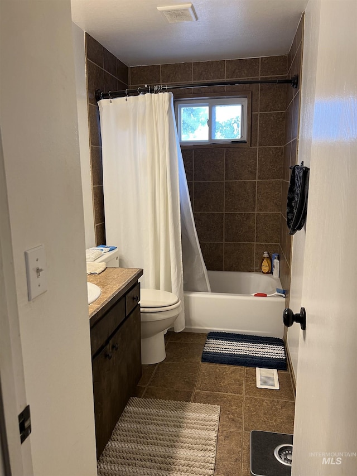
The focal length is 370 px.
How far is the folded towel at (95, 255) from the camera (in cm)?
265.4
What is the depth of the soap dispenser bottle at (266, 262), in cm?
370.7
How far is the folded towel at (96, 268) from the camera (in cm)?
237.1
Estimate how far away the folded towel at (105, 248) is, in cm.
294.9
